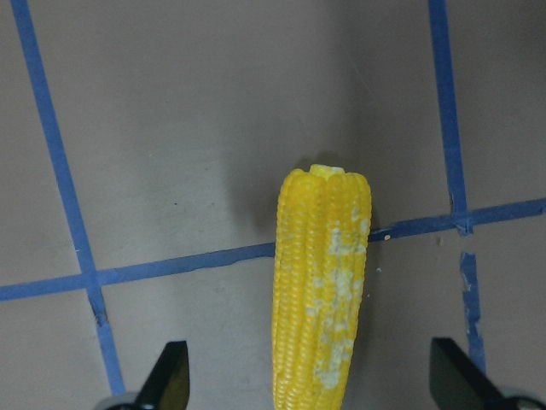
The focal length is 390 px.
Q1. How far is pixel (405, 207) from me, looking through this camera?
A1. 23.0 centimetres.

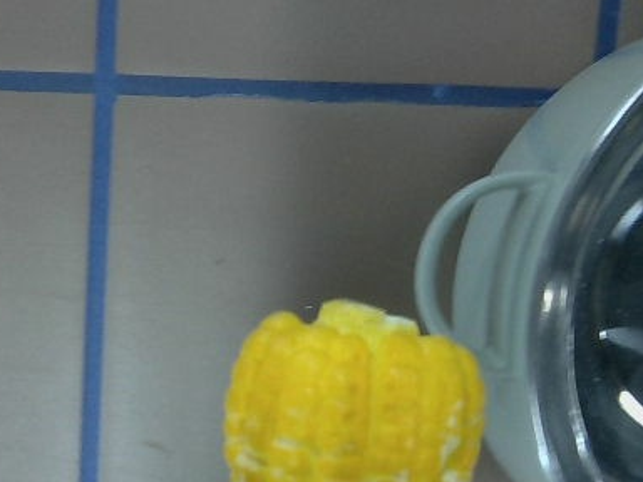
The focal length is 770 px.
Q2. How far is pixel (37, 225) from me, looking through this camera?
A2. 37.8 centimetres.

